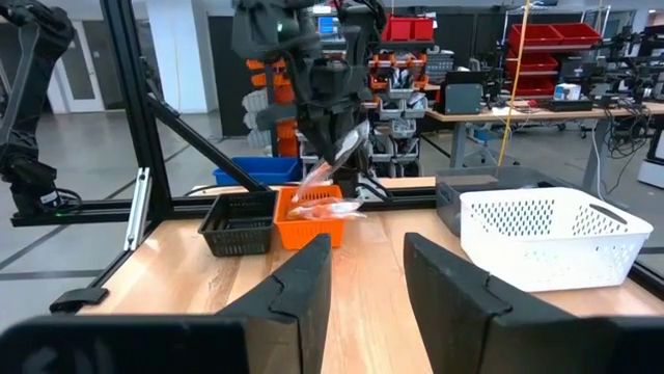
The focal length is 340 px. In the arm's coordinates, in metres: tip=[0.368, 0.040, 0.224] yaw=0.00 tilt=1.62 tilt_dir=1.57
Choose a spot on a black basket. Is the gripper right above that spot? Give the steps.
Black basket: pixel (247, 242)
Going straight down, the gripper lands: below the image
Offset right in the image ~ -0.152 m
Offset up in the image ~ 0.362 m
Image right, in the arm's axes = (cos(yaw), sin(yaw)) = (cos(0.00), sin(0.00)) = (1.000, 0.000)
Image up, in the arm's axes = (-sin(yaw), cos(yaw)) = (0.000, 1.000)
Move = offset right * image right + offset up * image up = -0.152 * (1.000, 0.000) + 0.362 * (0.000, 1.000) = (-0.152, 0.362) m
Target = tip + move = (0.368, 0.040) + (-0.152, 0.362) = (0.216, 0.402) m
Distance to move = sqrt((-0.152)**2 + 0.362**2) = 0.393 m
Lined up (within 0.02 m)? 0.393 >= 0.02, so no
